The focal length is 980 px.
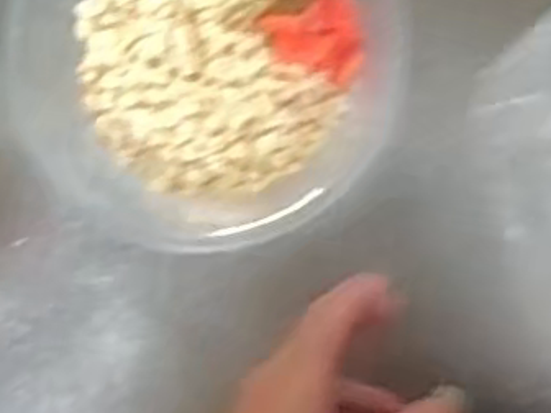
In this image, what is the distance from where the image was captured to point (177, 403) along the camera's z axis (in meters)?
0.49

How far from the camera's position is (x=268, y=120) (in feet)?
1.46

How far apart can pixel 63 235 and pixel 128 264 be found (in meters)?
0.04

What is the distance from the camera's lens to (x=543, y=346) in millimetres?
308

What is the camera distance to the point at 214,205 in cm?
45.6

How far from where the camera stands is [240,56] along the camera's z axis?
44.9cm

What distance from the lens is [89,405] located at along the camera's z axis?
0.49m

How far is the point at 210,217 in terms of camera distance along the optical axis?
0.46 meters

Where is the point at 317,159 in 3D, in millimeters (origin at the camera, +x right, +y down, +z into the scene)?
(18, -21, 448)

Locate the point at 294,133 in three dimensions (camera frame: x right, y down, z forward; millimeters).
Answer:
(8, -33, 449)

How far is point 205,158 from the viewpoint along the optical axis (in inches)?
18.11

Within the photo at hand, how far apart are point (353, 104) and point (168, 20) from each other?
93 mm

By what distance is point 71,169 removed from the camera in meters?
0.48

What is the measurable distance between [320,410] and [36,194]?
7.88 inches

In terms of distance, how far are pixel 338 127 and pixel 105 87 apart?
0.366 ft

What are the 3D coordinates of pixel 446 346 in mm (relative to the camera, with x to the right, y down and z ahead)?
(82, 67, 480)
